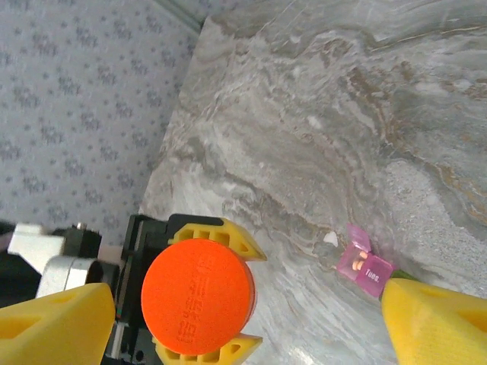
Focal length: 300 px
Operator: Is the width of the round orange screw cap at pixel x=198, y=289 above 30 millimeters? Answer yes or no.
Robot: yes
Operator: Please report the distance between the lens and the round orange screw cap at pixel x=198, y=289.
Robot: 5 inches
